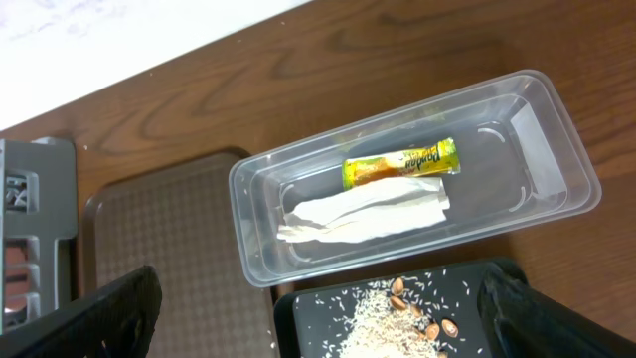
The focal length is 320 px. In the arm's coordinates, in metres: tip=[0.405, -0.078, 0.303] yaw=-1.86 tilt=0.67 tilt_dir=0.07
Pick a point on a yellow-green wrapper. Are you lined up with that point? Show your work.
Yellow-green wrapper: at (427, 160)
Where the gripper would land if lowered vertically: (384, 256)
Error right in the picture ≈ 0.052 m
Error up in the picture ≈ 0.106 m
Picture right, in the arm's axes = (cos(yaw), sin(yaw)) = (cos(-1.86), sin(-1.86)) = (-0.285, -0.958)
Picture up, in the arm's axes = (-sin(yaw), cos(yaw)) = (0.958, -0.285)
Move = error right · picture right + error up · picture up = 0.052 · (-0.285, -0.958) + 0.106 · (0.958, -0.285) = (0.087, -0.080) m
New position = tip + move = (0.405, -0.078) + (0.087, -0.080) = (0.492, -0.158) m
Distance to move = √(0.087² + (-0.080)²) = 0.118 m
Lined up (within 0.02 m)? 0.118 ≥ 0.02, so no
